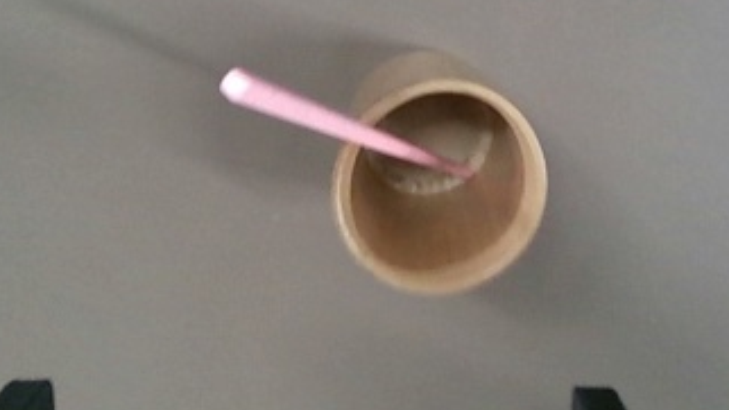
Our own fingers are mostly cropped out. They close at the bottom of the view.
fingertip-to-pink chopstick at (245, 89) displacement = left 26 mm, up 49 mm, forward 88 mm
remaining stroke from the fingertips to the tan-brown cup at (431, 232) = 224 mm
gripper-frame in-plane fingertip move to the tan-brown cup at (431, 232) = right 36 mm, down 31 mm
